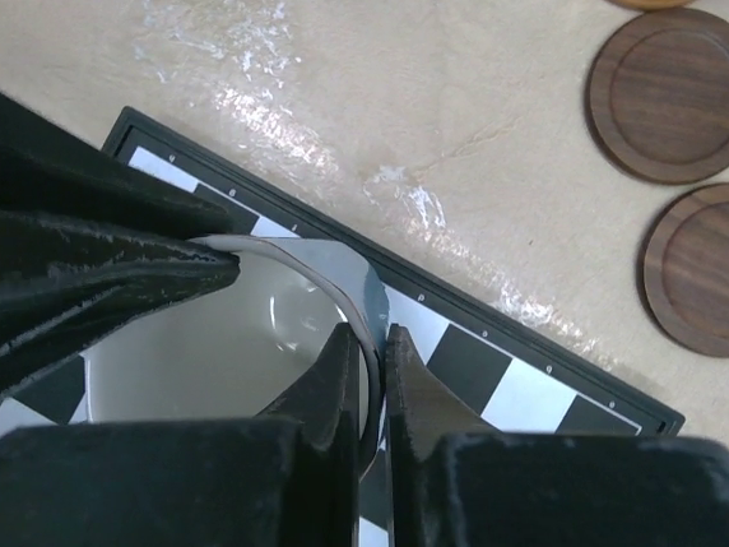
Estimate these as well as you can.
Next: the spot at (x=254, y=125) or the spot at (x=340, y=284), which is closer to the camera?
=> The spot at (x=340, y=284) is in front.
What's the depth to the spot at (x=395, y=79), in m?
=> It's about 0.264 metres away.
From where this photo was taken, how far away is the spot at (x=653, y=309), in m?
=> Maybe 0.251 metres.
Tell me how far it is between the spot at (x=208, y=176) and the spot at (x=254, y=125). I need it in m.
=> Around 0.040 metres, point to point.
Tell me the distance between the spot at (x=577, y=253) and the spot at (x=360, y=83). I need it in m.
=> Roughly 0.145 metres.
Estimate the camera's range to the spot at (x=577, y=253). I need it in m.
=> I'd say 0.259 metres.
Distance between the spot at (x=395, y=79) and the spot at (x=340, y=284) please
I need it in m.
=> About 0.171 metres.
